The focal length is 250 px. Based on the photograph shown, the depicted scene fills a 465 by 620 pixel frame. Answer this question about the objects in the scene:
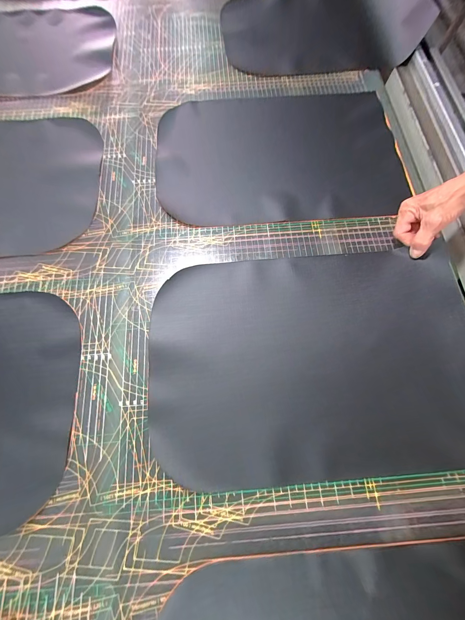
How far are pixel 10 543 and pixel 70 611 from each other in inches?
4.17

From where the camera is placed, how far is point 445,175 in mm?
473

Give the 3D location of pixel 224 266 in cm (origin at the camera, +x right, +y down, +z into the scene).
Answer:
(-1.3, -7.2, 42.2)

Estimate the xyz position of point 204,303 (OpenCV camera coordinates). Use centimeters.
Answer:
(-4.5, -1.0, 40.6)

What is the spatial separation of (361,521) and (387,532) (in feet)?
0.11

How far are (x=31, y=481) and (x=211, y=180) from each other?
54.3 centimetres

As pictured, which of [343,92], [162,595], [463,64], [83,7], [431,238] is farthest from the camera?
[463,64]

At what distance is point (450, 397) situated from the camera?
1.148 ft

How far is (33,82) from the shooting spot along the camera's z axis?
0.57m

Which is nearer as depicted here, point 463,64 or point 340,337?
point 340,337

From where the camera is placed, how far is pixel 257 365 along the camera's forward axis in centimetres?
37.5

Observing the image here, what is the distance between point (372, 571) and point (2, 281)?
0.66 metres

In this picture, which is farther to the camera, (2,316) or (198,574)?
(2,316)

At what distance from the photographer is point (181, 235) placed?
1.464 feet

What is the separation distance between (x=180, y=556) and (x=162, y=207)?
51.2cm

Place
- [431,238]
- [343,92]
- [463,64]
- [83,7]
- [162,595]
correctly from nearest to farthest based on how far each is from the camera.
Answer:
[162,595], [431,238], [343,92], [83,7], [463,64]

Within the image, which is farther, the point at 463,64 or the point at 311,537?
the point at 463,64

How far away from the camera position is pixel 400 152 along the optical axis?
501 millimetres

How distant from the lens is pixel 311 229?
449 millimetres

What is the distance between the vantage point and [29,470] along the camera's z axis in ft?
1.08

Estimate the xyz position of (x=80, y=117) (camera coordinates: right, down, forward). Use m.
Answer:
(-0.316, -0.399, 0.529)

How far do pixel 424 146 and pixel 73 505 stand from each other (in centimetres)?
84.1

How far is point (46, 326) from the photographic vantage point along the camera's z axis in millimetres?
391
